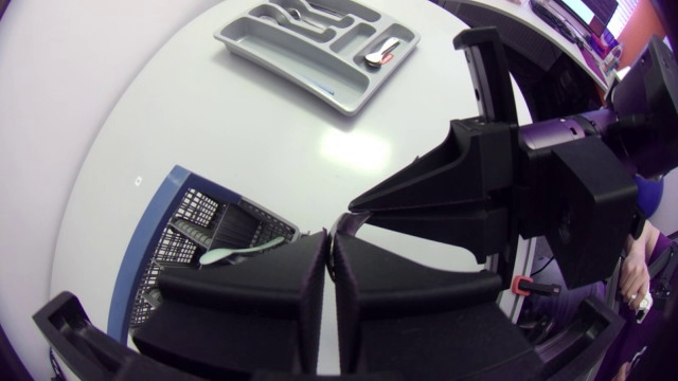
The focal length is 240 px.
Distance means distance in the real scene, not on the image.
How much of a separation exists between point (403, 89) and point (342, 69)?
0.118m

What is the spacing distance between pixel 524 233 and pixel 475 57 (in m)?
0.092

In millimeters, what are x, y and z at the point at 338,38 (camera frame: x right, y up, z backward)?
(18, 254, -405)

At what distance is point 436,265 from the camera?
30.5 cm

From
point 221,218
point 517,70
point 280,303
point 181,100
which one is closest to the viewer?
point 280,303

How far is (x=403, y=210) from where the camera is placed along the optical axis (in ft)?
0.406

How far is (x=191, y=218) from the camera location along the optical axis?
0.250 meters

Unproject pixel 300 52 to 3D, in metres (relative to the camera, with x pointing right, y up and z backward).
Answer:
(-0.057, 0.239, -0.433)

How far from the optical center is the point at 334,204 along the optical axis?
0.339m

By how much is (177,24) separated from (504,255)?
87.0 centimetres

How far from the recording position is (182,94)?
1.382ft

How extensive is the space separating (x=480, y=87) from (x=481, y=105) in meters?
0.010

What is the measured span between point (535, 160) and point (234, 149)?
0.384 m

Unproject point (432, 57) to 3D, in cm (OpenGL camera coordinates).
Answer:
(22.9, 25.4, -45.2)

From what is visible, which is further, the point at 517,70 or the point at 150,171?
the point at 517,70

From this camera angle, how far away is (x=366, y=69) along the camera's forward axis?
0.426 metres

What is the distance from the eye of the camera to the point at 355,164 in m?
0.361

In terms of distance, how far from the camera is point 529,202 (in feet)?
0.269

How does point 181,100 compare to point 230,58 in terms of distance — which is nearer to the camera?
point 181,100

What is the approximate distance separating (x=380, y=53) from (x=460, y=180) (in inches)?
16.85

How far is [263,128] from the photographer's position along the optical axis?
38.4cm

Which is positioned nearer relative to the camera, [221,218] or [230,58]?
[221,218]

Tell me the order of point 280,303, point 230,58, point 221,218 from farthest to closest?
point 230,58 → point 221,218 → point 280,303
